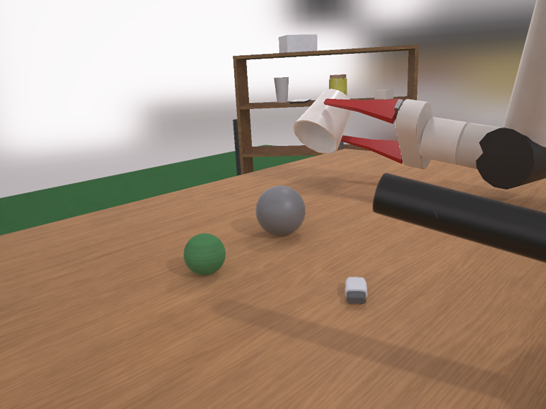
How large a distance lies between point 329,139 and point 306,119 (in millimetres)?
75

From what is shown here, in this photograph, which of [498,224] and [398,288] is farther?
[398,288]

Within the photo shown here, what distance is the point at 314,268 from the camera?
0.433 m

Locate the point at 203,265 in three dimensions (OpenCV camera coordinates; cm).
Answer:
(-6.2, 5.5, 41.1)

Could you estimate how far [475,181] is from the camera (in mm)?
719

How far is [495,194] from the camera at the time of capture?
2.108 feet

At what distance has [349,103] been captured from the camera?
2.202 ft

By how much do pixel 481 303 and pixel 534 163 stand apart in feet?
0.837

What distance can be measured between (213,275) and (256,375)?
157 millimetres

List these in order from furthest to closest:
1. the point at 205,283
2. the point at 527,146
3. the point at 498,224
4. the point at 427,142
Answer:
1. the point at 427,142
2. the point at 527,146
3. the point at 205,283
4. the point at 498,224

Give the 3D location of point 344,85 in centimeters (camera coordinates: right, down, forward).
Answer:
(31.7, -52.9, 203.9)

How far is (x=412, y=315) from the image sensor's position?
342mm

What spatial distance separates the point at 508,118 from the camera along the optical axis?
1.794ft

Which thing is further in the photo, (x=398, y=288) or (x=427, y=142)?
(x=427, y=142)

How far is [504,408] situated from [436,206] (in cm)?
12.0

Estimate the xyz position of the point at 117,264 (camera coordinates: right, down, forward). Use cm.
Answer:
(-15.8, 6.1, 46.6)

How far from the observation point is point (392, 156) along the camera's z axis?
27.57 inches

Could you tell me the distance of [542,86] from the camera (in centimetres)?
49.3

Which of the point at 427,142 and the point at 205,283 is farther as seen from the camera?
the point at 427,142

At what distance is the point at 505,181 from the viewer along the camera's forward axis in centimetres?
56.2

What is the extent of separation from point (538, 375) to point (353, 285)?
5.64 inches

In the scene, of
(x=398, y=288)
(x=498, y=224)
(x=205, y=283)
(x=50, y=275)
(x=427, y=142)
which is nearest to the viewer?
(x=498, y=224)
